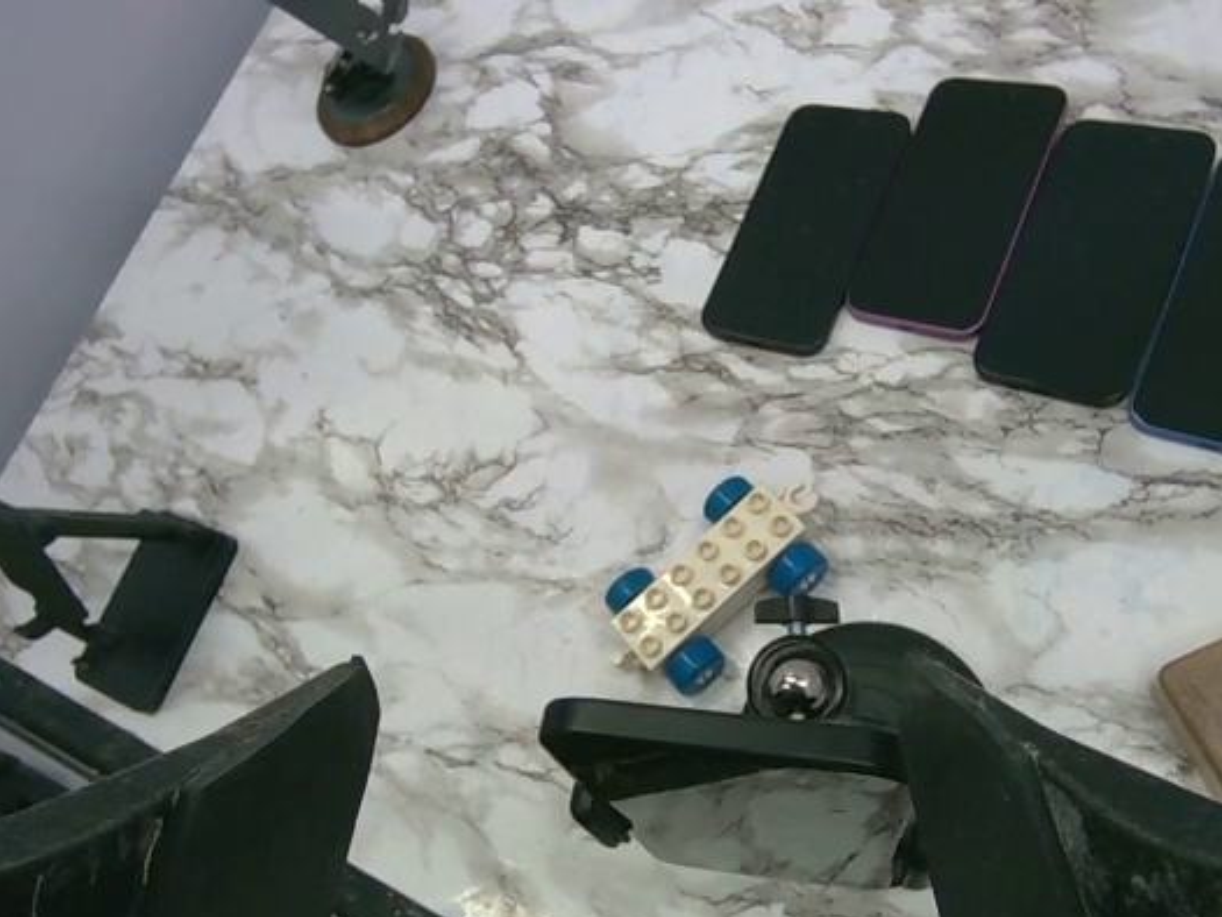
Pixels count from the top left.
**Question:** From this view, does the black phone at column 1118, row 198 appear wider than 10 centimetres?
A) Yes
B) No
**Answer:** B)

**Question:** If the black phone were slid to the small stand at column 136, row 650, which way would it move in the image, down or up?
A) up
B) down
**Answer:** B)

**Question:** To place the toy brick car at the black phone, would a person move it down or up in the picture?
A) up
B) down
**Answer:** A)

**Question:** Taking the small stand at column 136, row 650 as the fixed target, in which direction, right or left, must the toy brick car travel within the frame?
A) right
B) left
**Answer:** B)

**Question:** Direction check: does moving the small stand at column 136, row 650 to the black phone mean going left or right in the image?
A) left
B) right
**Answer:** B)

